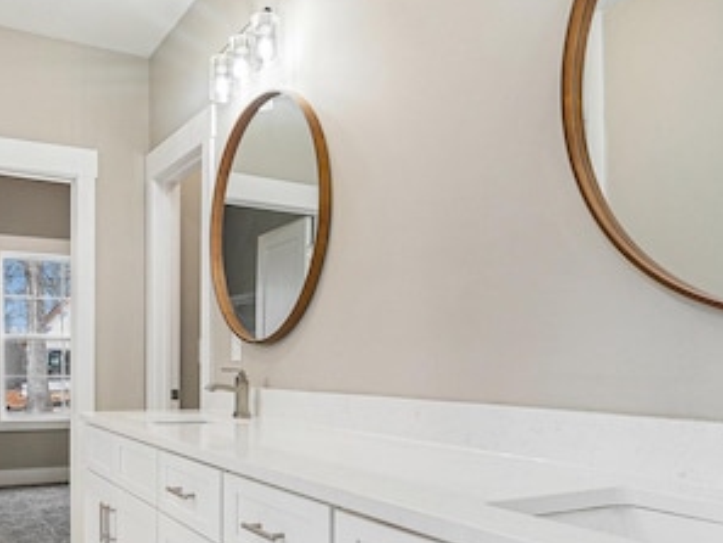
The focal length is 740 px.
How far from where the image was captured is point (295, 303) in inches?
93.9

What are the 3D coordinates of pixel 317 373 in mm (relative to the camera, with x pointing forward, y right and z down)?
(2280, -141, 326)

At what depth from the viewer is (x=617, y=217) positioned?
1.39 meters

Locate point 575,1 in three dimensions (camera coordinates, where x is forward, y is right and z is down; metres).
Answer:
(1.50, 0.40, -0.50)

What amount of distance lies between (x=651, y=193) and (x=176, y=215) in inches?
116

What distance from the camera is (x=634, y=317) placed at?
135cm

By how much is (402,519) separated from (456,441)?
732 millimetres

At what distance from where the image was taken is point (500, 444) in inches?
61.7

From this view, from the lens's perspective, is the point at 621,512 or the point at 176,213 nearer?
the point at 621,512

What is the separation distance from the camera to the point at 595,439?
4.48 feet

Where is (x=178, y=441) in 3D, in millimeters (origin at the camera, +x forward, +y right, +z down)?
(1762, -456, 426)

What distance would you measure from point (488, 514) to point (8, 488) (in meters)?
6.01

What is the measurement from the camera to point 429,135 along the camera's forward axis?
1.89 metres

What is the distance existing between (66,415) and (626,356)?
5.82m

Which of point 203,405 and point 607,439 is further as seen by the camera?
point 203,405

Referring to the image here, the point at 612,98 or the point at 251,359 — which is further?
the point at 251,359

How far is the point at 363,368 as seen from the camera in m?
2.07

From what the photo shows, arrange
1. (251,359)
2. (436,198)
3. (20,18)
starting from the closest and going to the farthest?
(436,198) → (251,359) → (20,18)

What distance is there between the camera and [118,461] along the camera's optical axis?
2199mm

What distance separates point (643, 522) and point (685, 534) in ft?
0.22

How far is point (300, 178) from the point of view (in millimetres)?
2432

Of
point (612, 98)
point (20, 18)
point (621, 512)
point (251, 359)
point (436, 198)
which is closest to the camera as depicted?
point (621, 512)

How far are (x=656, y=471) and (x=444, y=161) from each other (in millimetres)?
885
